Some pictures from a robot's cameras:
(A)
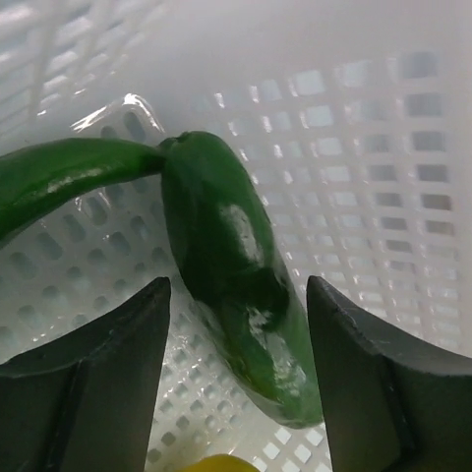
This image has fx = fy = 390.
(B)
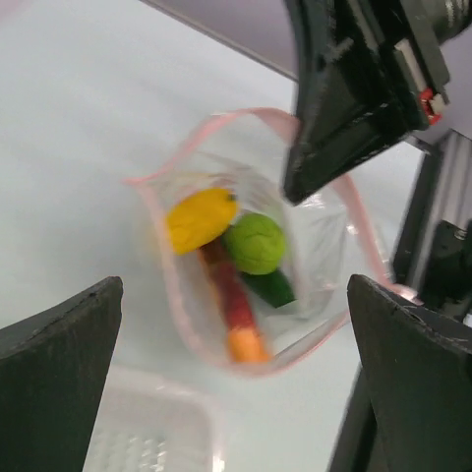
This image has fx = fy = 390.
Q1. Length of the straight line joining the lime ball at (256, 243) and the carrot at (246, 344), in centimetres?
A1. 15.4 cm.

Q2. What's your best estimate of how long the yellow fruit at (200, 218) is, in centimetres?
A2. 7.6 cm.

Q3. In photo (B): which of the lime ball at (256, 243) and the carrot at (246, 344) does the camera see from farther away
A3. The lime ball.

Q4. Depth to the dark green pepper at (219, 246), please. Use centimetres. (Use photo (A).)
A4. 11.7 cm.

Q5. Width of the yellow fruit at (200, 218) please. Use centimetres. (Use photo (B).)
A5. 5.2 cm.

